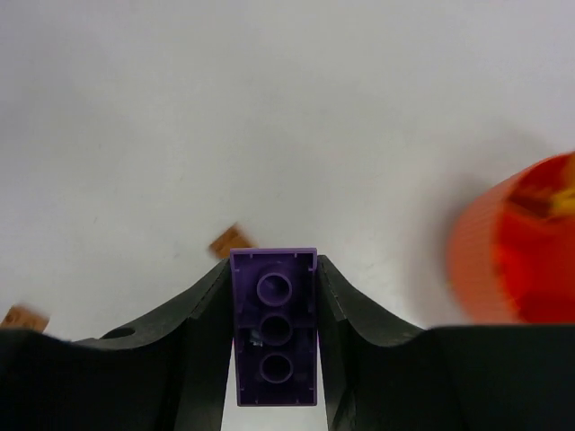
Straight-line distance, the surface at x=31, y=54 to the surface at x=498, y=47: 48.1 cm.
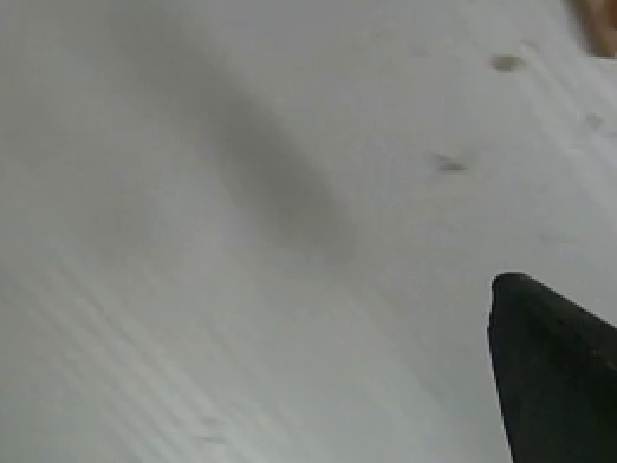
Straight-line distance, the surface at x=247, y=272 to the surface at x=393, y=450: 5.8 cm.
